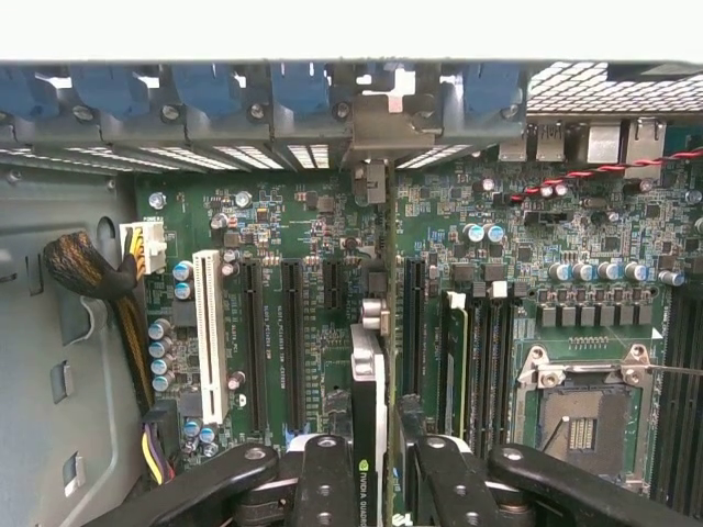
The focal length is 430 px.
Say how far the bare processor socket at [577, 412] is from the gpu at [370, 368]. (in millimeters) 157
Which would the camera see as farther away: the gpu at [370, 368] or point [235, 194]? point [235, 194]
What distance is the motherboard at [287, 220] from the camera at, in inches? 8.5
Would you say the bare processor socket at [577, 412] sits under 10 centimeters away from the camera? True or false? false
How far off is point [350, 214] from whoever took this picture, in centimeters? 21.6
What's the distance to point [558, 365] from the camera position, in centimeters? 23.0
